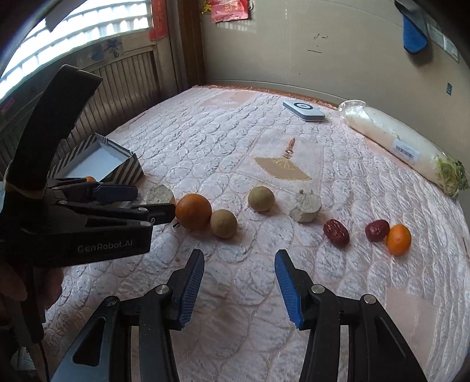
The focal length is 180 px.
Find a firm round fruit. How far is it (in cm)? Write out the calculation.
Position in the image: (193, 208)
Edge pixels: (175, 211), (211, 211)
Size in the image = 211 - 175 = 36 px
Real size ≈ 3.2 cm
Depth = focal length × real size / size in the image = 180 × 3.2 / 36 = 16.0 cm
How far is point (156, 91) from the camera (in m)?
0.532
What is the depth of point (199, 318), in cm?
11.5
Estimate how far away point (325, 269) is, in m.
0.133
